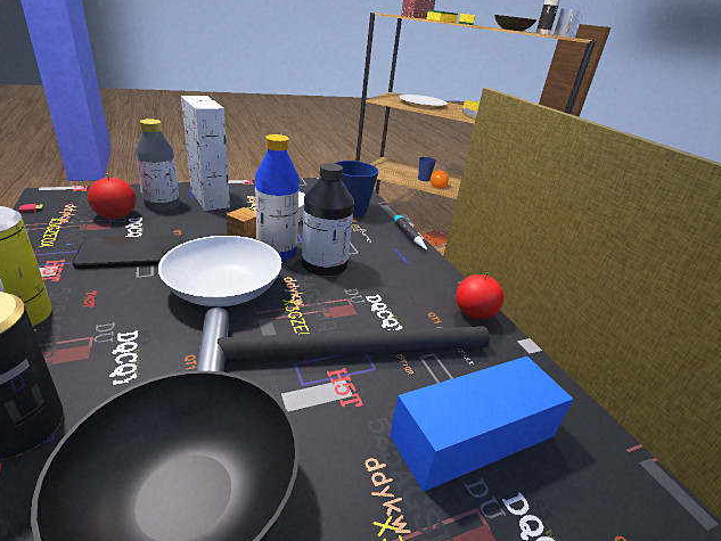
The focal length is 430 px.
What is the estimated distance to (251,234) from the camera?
67.4 centimetres

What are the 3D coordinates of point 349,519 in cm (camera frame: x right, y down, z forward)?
(-0.9, 19.0, 32.9)

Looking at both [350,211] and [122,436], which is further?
[350,211]

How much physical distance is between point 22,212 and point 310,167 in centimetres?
229.0

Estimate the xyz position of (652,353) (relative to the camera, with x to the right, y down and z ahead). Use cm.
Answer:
(47.6, 13.5, 70.3)

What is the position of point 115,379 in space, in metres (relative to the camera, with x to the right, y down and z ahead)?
(-0.238, 0.106, 0.419)

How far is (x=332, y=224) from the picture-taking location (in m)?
0.574

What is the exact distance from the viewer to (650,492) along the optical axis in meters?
0.375

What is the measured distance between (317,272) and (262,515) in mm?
352

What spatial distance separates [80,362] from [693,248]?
0.801 meters

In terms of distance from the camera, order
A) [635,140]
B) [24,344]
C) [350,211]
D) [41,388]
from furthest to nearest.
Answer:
[635,140] > [350,211] > [41,388] > [24,344]

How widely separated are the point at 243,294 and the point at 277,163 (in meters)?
0.187

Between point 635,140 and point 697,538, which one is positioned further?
point 635,140

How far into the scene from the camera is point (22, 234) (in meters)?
0.429

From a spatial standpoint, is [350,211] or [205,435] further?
[350,211]

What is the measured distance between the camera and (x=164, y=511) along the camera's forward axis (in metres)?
0.316

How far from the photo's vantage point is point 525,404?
376 mm

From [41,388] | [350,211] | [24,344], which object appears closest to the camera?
[24,344]

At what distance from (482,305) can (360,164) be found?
40.1 centimetres

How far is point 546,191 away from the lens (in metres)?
0.866

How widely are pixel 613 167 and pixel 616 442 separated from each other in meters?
0.494

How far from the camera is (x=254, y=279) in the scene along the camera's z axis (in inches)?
22.87

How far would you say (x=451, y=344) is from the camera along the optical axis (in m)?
0.493
